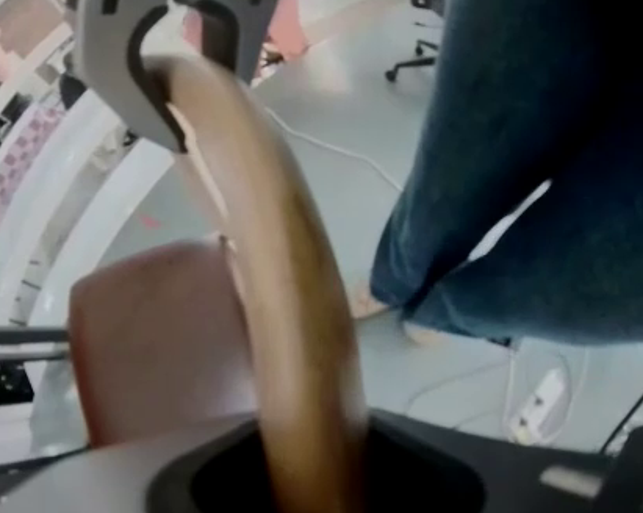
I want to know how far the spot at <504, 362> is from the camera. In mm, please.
590 mm

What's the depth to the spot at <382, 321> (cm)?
67.4 cm

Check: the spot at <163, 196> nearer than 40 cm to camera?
no

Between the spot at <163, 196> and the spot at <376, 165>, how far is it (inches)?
35.0 in

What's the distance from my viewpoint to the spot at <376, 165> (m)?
0.859 m

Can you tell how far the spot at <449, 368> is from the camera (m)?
0.607 m

